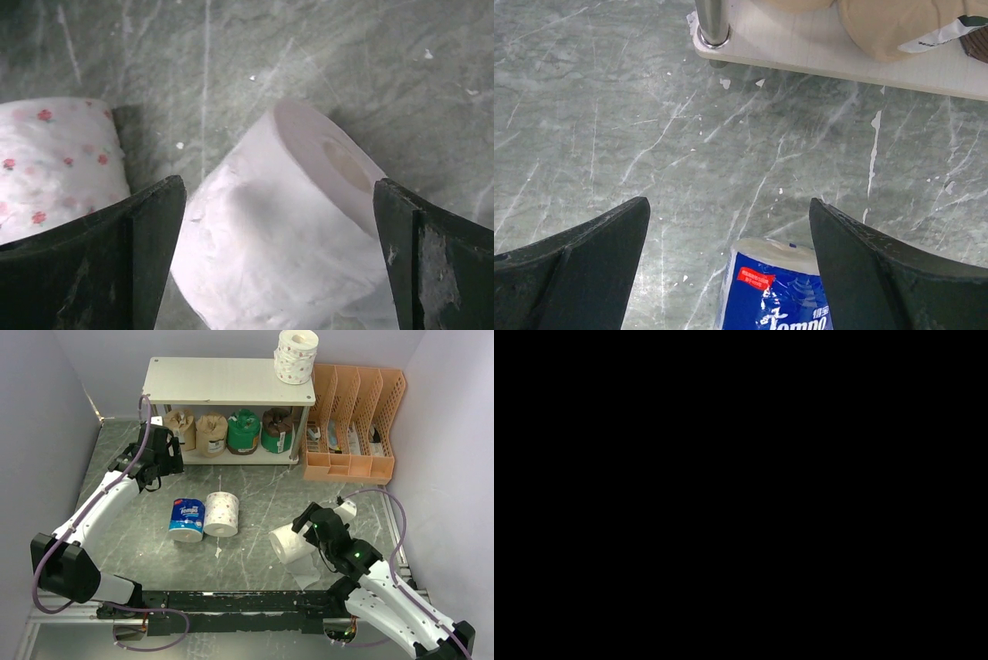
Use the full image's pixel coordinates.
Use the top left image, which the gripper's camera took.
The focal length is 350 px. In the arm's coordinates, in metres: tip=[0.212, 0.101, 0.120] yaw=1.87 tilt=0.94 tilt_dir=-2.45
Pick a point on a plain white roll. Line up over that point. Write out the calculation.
Plain white roll: at (286, 234)
Spot straight below the gripper: (294, 179)
Offset right in the image: about -0.005 m
Offset up in the image: about -0.026 m
Image right, in the arm's axes = (cos(yaw), sin(yaw)) = (cos(1.87), sin(1.87)) = (-0.295, 0.956)
Image up, in the arm's axes = (-sin(yaw), cos(yaw)) = (-0.956, -0.295)
Move = offset right * image right + offset up * image up = -0.005 * (-0.295, 0.956) + (-0.026) * (-0.956, -0.295) = (0.026, 0.003) m
New position = tip + move = (0.212, 0.101) + (0.026, 0.003) = (0.238, 0.104) m
Length of the move = sqrt(0.026^2 + 0.003^2) = 0.026 m
Lined up before the move (within 0.02 m)? 0.026 >= 0.02, so no
